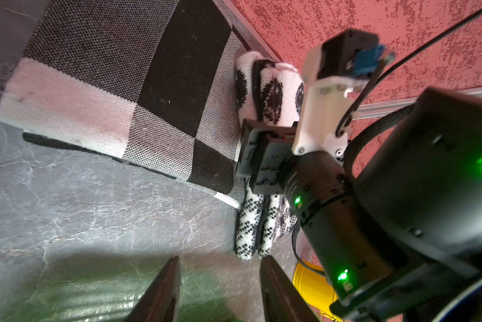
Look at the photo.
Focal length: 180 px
Tell me the gap between the fingertips and the checked scarf @ (131, 84).
Answer: 17.0 cm.
